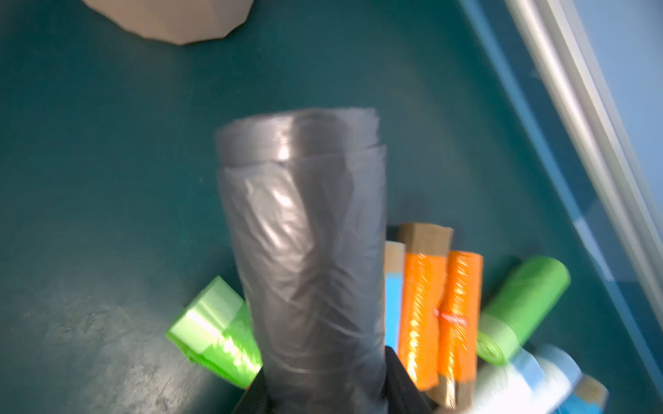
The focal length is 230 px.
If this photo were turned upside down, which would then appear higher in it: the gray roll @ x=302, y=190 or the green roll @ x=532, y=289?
the green roll

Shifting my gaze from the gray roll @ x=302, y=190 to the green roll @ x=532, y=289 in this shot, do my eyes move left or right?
right

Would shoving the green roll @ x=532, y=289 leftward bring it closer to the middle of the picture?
yes

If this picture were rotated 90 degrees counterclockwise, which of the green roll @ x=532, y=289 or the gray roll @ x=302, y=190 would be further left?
the gray roll

